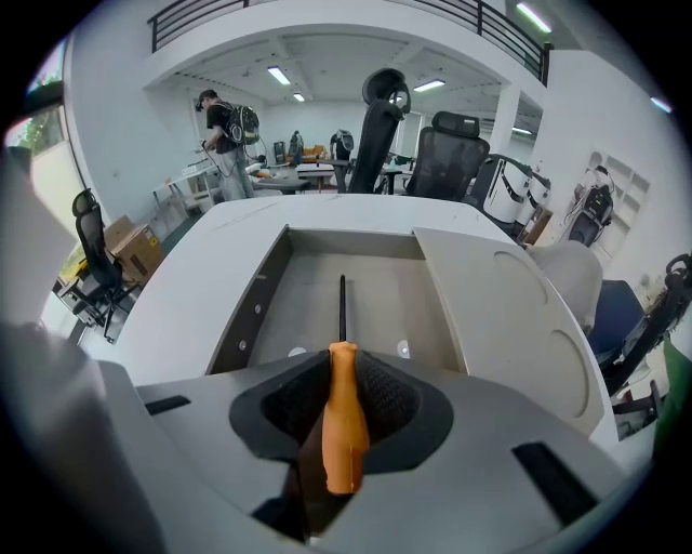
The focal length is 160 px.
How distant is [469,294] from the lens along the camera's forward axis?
119 mm

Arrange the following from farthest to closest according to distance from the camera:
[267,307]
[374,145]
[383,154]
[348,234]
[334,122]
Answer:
[334,122], [383,154], [374,145], [348,234], [267,307]

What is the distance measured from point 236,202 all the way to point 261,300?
1.041 feet

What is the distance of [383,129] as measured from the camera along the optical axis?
461 mm

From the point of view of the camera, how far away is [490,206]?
5.572 feet

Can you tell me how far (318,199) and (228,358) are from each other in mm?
326

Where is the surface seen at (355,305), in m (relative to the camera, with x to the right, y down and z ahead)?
(0.008, 0.031, 0.164)

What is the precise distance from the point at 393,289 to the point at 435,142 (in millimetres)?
1335

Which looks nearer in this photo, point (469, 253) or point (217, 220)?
point (469, 253)

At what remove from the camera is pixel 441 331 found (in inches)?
5.56

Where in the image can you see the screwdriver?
(343, 423)

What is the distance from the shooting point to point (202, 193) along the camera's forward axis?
6.427 ft

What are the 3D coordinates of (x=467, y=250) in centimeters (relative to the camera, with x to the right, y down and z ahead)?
(13.8, -2.8, 16.2)

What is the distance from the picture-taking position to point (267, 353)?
126mm

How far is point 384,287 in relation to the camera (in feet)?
0.592

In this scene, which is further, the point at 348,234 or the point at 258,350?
the point at 348,234

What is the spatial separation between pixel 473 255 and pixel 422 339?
110mm

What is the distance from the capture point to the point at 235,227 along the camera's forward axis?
0.249m
